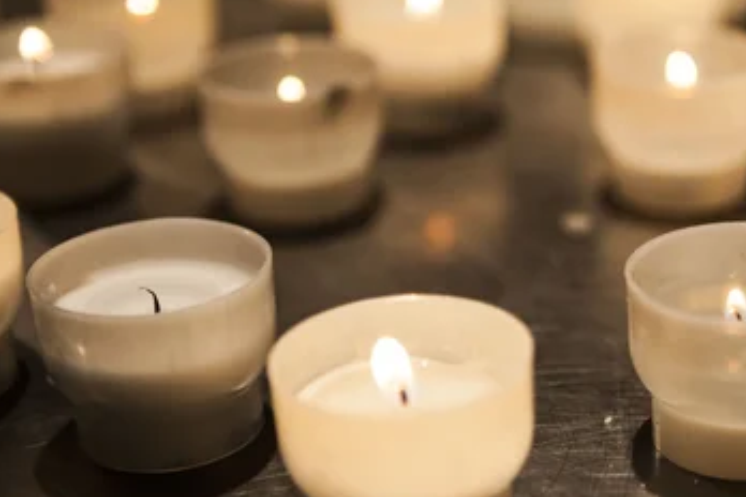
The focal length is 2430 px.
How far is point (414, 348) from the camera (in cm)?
54.8
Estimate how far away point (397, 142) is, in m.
0.732
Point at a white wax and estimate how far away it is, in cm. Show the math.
Location: (157, 279)
Edges: (56, 303), (249, 275)
Apparent size = sqrt((249 - 56)**2 + (303 - 275)**2) = 195 px
True size ~ 4.7 cm
Depth = focal length * true size / apparent size = 2430 * 4.7 / 195 = 58.6 cm
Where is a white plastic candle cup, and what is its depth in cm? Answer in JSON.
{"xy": [406, 431], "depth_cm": 49.4}
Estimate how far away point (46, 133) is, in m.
0.681
